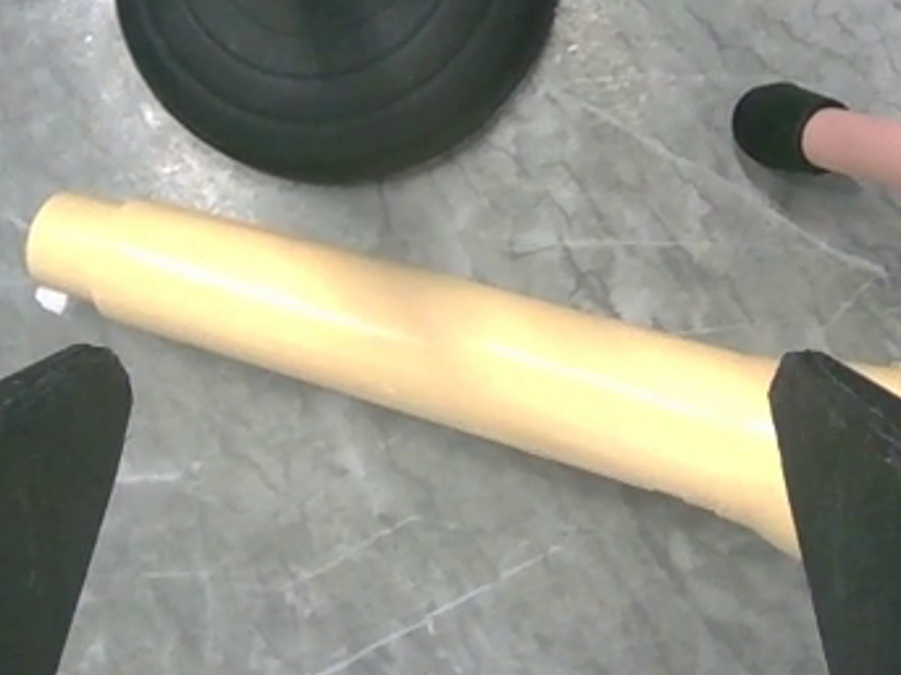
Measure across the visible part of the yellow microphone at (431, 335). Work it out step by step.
True size: about 3.2 cm
Opposite edges: (405, 412), (452, 276)
Size in the image = sqrt((452 - 405)^2 + (412 - 276)^2) = 144 px
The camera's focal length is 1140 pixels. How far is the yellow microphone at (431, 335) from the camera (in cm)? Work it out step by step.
Distance = focal length * true size / size in the image = 1140 * 3.2 / 144 = 25.3 cm
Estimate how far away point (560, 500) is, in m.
0.275
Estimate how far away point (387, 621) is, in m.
0.277
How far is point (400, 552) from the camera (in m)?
0.278
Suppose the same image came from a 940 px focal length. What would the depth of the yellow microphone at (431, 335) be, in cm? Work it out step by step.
Distance = focal length * true size / size in the image = 940 * 3.2 / 144 = 20.9 cm
